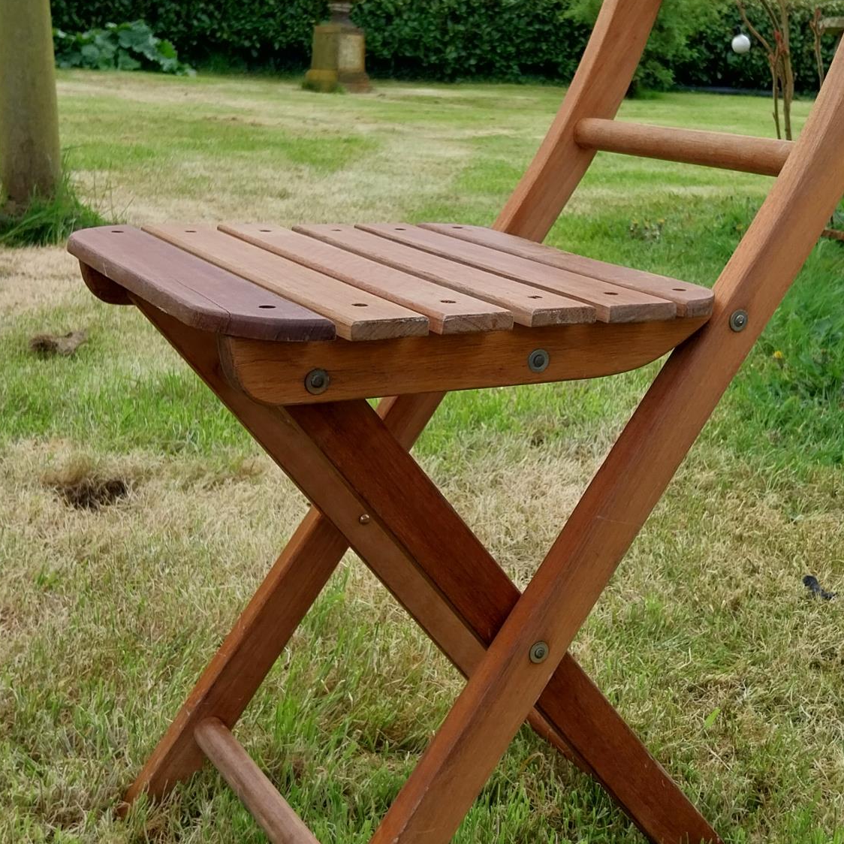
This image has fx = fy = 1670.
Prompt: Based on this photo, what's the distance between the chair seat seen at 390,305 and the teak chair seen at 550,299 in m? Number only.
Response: 0.092

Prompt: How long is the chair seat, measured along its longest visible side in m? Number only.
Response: 0.340

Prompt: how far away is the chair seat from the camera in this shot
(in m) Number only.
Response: 0.880

